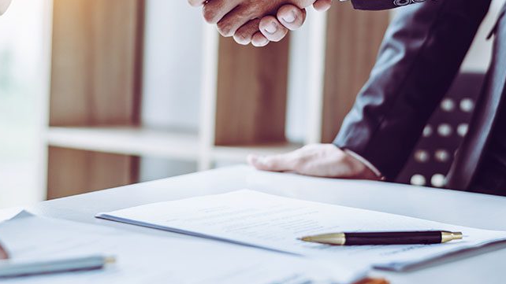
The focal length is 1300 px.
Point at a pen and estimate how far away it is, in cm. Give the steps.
Position in the image: (385, 237)
Endpoints: (299, 239), (463, 236)
Size in the image = sqrt((463 - 299)**2 + (239 - 236)**2) = 164 px
Physical size ~ 12.8 cm
Depth = focal length * physical size / size in the image = 1300 * 12.8 / 164 = 101.5 cm
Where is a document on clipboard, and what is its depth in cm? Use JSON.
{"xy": [298, 224], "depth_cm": 106.4}
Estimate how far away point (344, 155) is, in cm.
139.4
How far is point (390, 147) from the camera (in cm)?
142.6
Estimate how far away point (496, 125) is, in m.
1.398
